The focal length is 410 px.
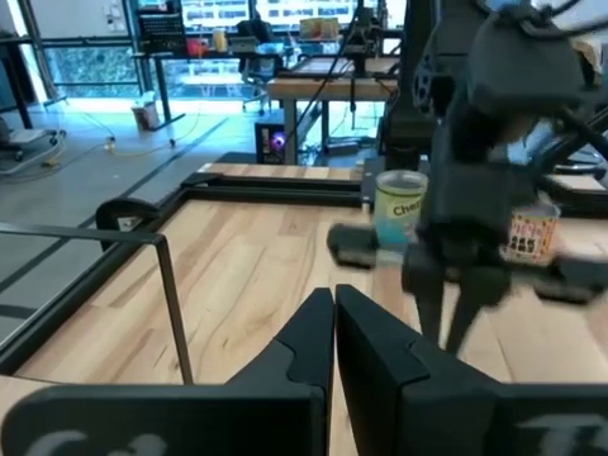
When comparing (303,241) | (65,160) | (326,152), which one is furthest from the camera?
(65,160)

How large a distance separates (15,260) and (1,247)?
21.8 cm

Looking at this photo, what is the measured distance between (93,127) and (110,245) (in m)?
4.401

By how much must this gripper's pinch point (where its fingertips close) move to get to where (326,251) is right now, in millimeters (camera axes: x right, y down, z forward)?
(22, 12, 445)

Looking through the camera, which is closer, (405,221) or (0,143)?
(405,221)

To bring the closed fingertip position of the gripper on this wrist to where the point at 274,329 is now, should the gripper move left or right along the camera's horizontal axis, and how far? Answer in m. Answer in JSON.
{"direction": "left", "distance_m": 0.038}

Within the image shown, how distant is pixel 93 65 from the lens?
13.862ft

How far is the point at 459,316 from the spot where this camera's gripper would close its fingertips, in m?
0.196

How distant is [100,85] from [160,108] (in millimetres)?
760

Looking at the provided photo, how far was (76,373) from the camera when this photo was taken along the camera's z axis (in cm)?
37.0

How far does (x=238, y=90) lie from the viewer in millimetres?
4129

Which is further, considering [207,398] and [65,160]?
[65,160]

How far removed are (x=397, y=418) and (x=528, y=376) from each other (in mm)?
368

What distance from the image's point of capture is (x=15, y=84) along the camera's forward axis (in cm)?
363.9

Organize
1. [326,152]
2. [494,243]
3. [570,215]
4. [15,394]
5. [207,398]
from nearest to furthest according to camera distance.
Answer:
[207,398] → [494,243] → [15,394] → [570,215] → [326,152]

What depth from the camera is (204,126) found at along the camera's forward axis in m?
4.250

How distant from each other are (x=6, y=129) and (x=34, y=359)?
3.844m

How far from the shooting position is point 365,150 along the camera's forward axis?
319.3 cm

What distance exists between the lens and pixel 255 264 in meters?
0.532

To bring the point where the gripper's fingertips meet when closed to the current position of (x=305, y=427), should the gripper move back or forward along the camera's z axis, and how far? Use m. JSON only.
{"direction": "back", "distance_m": 0.074}

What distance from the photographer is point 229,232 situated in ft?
1.992

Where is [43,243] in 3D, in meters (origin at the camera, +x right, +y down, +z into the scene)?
(-1.453, 0.088, 2.233)

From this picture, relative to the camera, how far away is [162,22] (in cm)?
365.7

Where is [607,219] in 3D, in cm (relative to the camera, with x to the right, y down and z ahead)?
(45.5, -1.2, 62.3)

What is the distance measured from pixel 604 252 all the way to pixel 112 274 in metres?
0.636

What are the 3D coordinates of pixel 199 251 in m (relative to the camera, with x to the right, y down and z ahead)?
(-0.144, 0.032, 0.560)

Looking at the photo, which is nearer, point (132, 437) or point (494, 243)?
point (132, 437)
